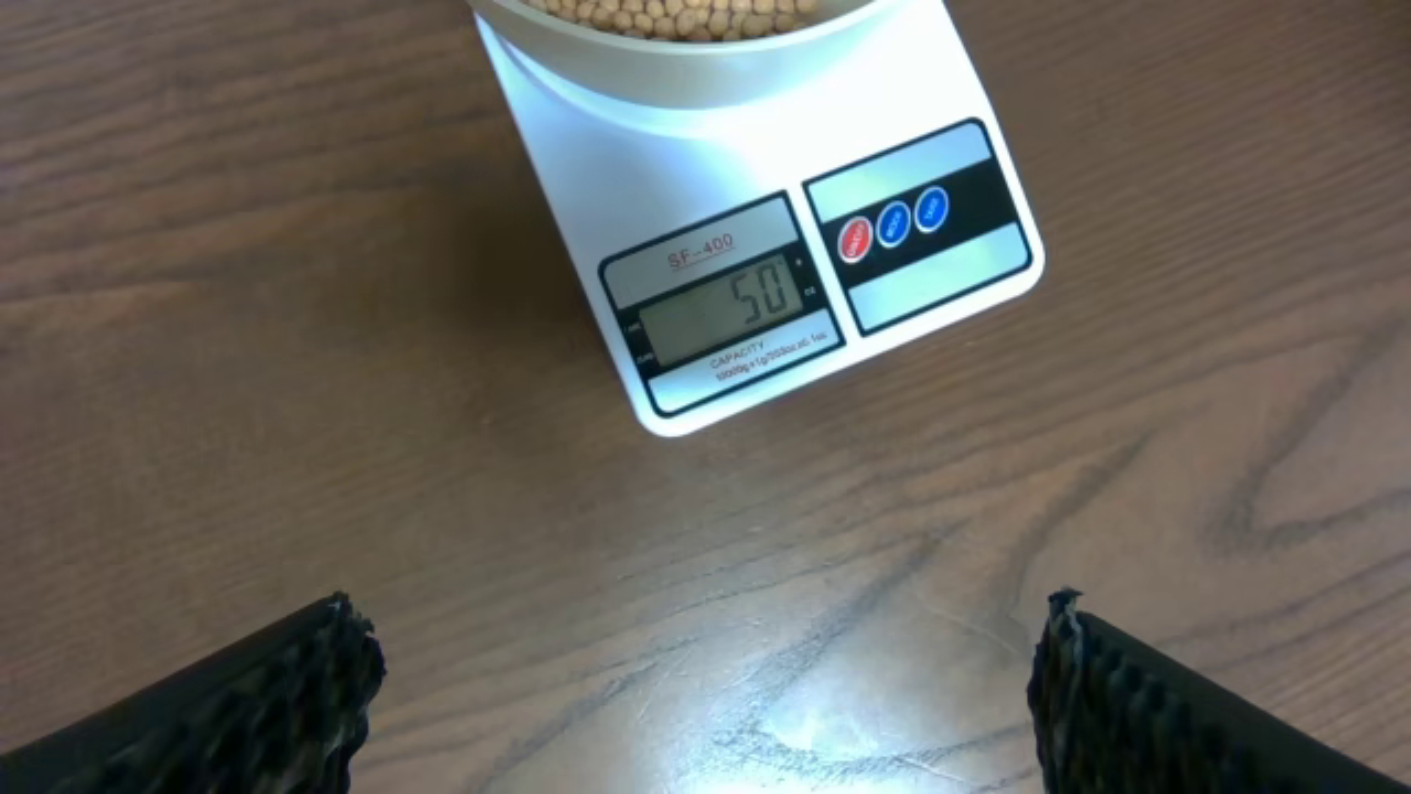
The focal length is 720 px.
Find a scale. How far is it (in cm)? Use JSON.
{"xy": [796, 223], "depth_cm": 23.6}
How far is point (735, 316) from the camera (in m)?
0.23
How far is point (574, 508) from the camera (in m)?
0.24
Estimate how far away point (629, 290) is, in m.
0.23
